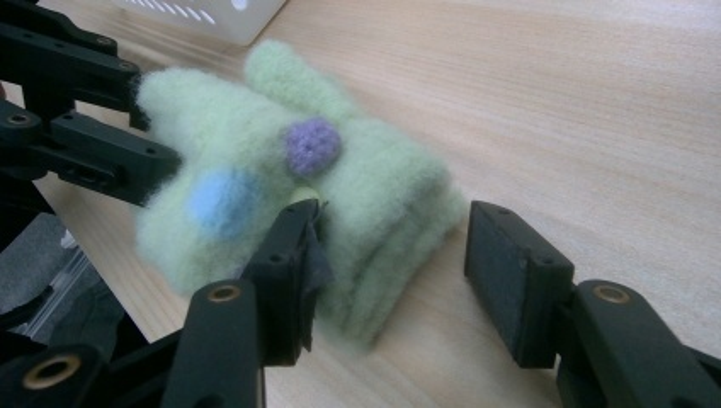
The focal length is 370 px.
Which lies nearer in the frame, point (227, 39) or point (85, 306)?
point (227, 39)

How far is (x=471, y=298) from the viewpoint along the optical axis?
0.353 ft

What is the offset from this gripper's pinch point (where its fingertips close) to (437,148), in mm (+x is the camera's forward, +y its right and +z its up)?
(21, 19, 26)

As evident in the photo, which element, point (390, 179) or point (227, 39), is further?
point (227, 39)

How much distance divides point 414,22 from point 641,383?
160mm

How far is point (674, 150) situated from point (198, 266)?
133mm

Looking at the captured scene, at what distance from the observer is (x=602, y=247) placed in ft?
0.329

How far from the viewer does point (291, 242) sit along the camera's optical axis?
71mm

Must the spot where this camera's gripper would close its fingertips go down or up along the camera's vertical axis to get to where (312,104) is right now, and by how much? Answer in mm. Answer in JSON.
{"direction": "up", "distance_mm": 35}

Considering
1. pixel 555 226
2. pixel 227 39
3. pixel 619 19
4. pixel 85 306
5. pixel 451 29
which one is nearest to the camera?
pixel 555 226

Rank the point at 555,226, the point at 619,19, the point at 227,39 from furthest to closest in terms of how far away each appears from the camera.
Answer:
the point at 227,39
the point at 619,19
the point at 555,226

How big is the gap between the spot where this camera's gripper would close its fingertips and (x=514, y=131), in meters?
0.055

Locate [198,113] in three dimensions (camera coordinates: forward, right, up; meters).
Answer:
(0.104, -0.046, 0.026)

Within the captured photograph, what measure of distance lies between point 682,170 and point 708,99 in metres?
0.025

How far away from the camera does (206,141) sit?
98 millimetres

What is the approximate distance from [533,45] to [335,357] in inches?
5.18

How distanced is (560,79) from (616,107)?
2.1 centimetres

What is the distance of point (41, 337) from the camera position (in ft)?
3.939

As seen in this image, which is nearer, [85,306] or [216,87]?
[216,87]

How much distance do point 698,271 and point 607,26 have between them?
8.8 centimetres

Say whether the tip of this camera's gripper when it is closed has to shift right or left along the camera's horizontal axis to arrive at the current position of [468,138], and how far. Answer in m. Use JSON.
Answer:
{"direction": "right", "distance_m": 0.030}

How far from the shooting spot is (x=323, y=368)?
4.54 inches

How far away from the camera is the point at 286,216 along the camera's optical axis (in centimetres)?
8.3

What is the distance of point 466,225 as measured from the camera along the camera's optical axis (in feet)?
0.380

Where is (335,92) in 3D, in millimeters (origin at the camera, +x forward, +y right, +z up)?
(107, -7, 32)

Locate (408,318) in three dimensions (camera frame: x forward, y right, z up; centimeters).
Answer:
(11.2, 1.5, -3.5)

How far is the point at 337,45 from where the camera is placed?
18.1 cm
